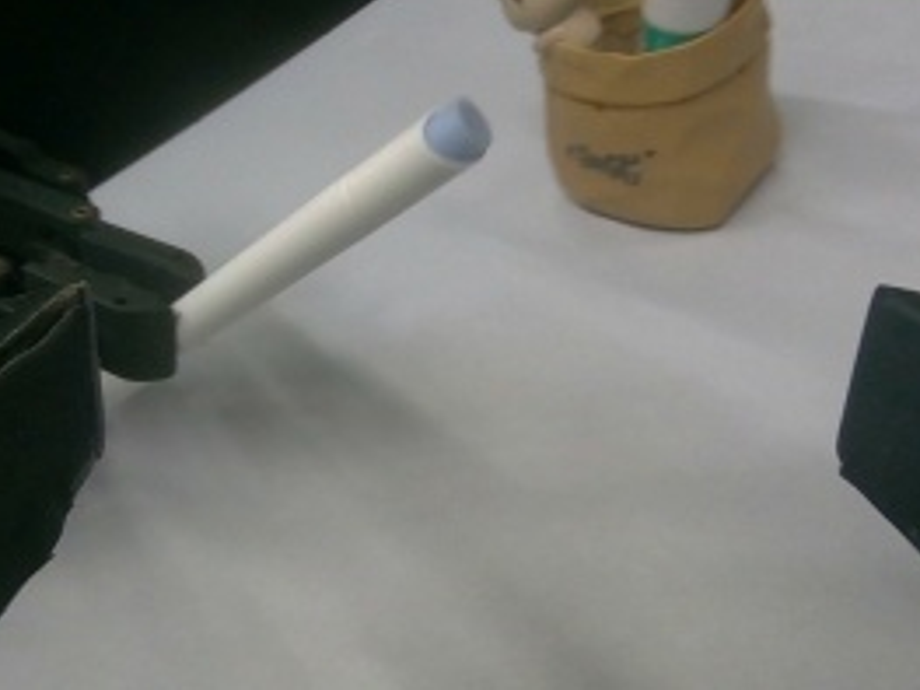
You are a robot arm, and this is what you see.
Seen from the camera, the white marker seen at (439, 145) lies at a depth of 13.9 cm.
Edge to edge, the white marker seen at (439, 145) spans 1.2 cm.
